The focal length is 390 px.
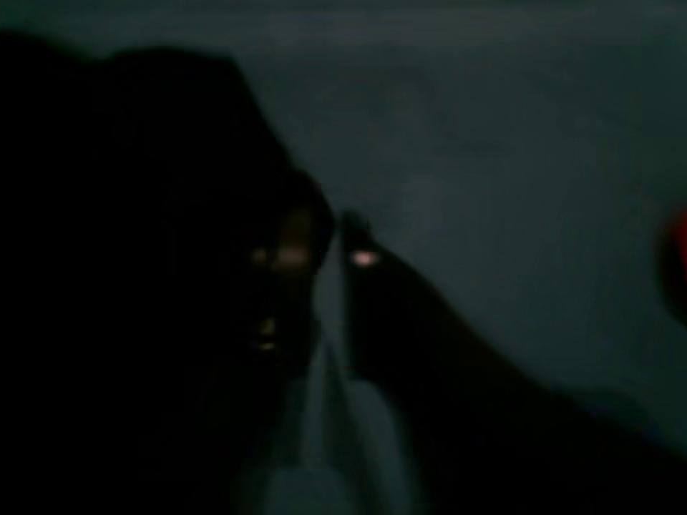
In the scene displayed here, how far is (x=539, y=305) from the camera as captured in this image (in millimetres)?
177

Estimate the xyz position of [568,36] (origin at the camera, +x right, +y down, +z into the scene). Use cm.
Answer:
(10.6, -10.4, 18.9)

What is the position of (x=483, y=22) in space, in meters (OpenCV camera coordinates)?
(0.065, -0.110, 0.187)

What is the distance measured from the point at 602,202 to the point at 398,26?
4.85 inches

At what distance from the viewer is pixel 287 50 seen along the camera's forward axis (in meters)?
0.174

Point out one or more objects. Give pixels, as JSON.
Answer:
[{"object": "t-shirt", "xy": [78, 214]}]

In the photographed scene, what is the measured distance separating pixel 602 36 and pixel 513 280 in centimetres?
12.4

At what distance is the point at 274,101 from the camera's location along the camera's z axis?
0.561ft

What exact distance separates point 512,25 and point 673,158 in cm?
9.6

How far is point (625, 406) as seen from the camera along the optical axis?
176 mm

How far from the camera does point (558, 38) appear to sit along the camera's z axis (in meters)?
0.189

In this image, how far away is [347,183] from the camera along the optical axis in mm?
170

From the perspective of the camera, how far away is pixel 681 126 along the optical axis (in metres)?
0.189

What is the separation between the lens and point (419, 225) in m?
0.172

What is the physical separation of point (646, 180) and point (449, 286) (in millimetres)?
104
